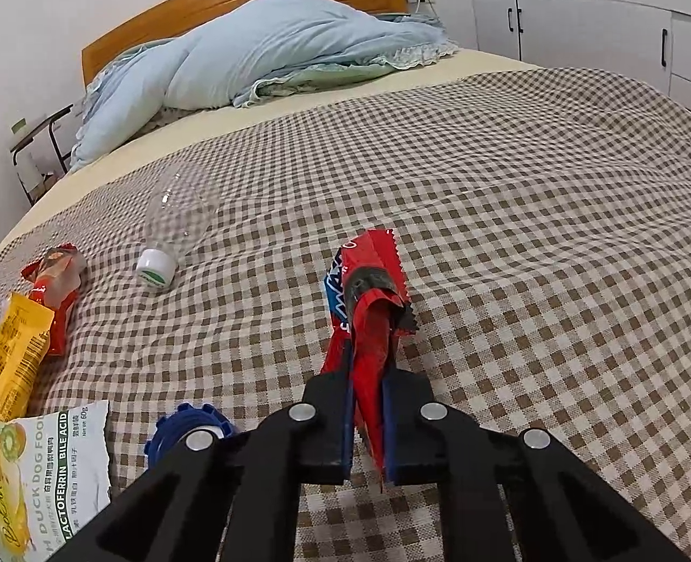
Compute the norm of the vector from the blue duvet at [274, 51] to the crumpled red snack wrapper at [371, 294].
About 785 mm, straight-line.

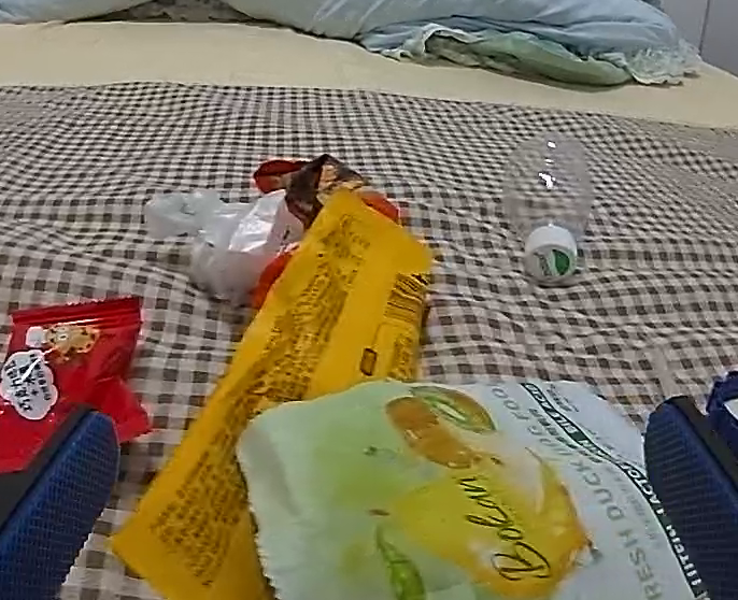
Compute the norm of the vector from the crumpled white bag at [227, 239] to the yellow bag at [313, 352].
About 99 mm, straight-line.

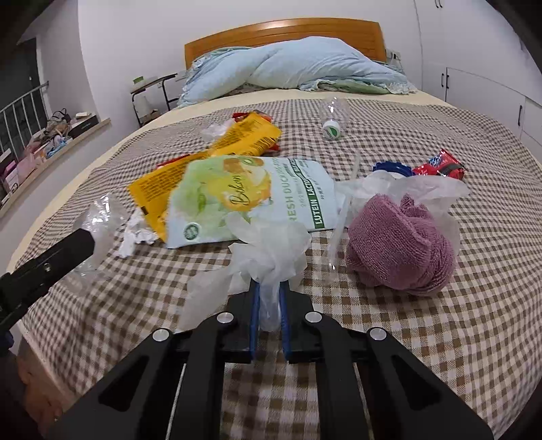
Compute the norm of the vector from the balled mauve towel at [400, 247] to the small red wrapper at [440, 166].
About 209 mm, straight-line.

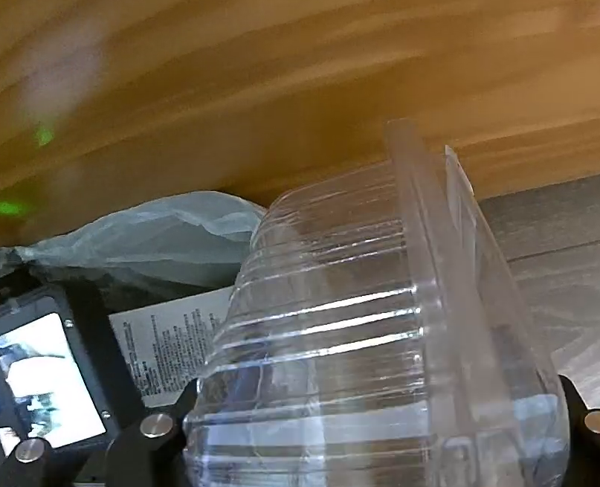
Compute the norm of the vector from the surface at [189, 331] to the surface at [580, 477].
About 173 mm, straight-line.

